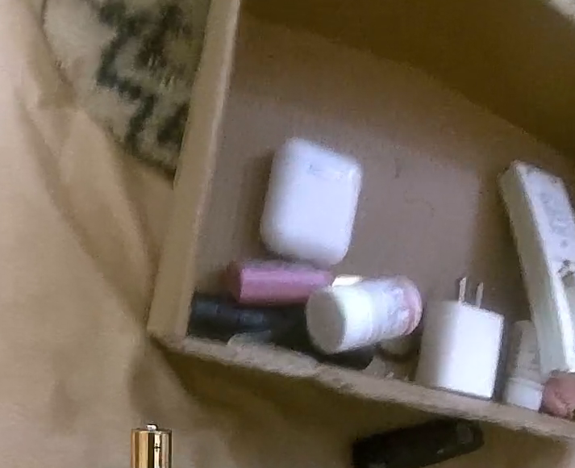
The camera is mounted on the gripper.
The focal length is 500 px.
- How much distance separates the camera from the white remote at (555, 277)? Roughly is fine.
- It's 0.25 meters away.
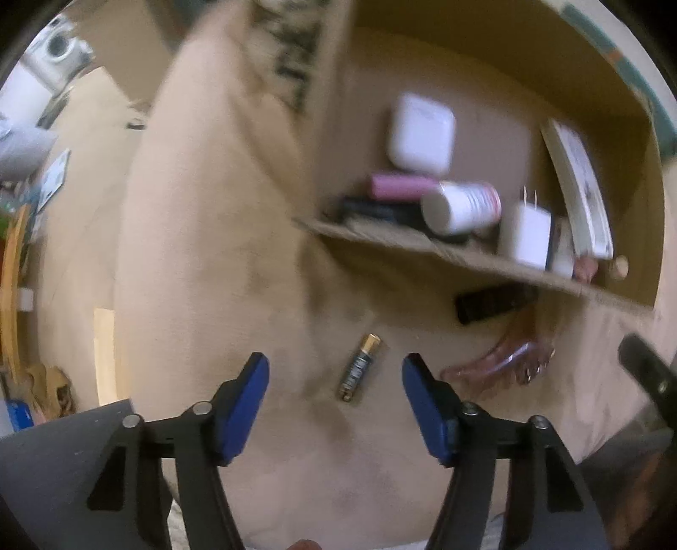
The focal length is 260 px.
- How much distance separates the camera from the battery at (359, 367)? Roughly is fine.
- It's 0.15 meters away.
